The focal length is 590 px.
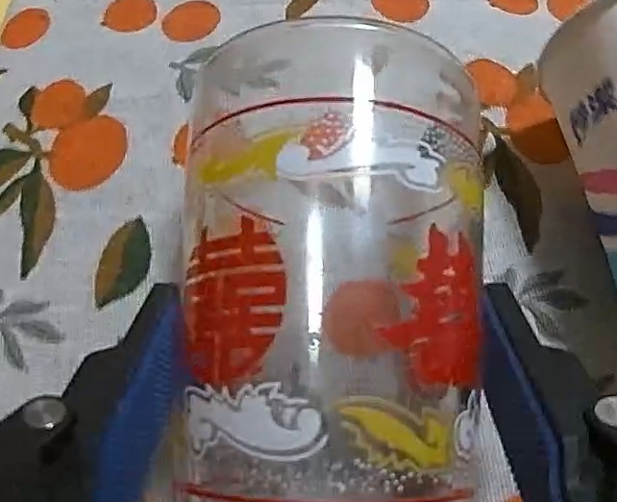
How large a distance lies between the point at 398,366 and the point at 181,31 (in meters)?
0.146

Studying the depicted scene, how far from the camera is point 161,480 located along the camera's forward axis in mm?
132

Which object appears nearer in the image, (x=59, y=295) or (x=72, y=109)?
(x=59, y=295)

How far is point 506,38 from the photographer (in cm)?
18.5

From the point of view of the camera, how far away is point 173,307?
0.348 feet

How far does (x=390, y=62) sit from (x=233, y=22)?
10.7 cm

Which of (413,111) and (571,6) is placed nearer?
(413,111)

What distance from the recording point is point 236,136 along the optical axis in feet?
0.327

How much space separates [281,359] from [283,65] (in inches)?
1.96

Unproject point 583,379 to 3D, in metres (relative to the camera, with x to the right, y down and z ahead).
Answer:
(0.043, 0.022, 0.085)

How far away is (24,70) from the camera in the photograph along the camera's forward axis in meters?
0.181

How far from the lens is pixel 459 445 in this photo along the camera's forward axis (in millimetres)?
96

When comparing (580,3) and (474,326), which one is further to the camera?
(580,3)

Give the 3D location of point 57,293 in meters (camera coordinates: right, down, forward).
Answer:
(-0.068, 0.014, 0.150)

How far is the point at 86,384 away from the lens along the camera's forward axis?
0.089 metres

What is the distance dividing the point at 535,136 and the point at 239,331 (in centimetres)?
12.0

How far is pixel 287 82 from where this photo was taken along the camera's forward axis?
9.9cm

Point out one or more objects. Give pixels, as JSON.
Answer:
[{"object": "clear glass cup", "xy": [331, 321]}]
